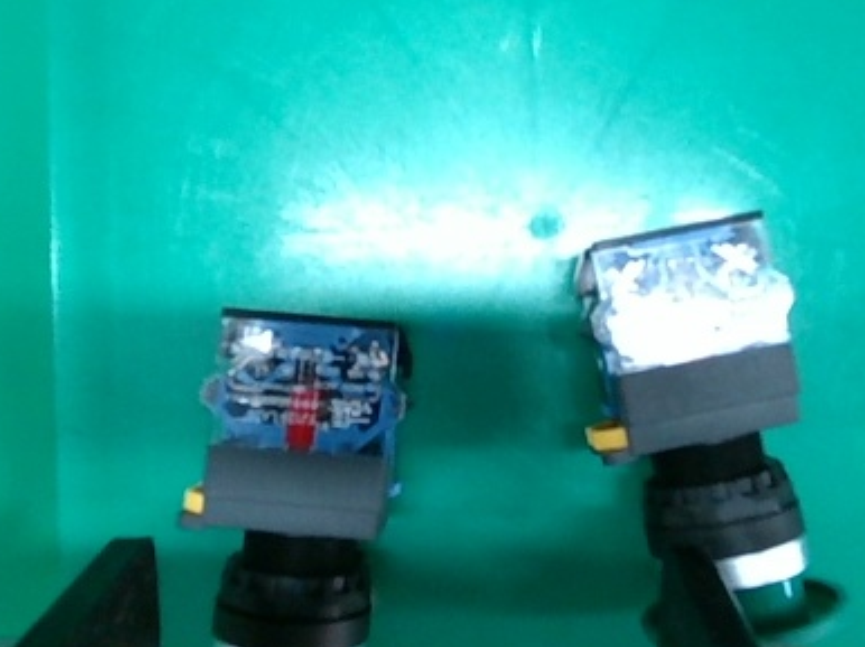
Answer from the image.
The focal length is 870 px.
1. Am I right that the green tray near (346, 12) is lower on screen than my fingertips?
No
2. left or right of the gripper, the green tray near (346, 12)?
Left
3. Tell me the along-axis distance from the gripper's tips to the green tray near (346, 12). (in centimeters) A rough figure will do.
~4 cm
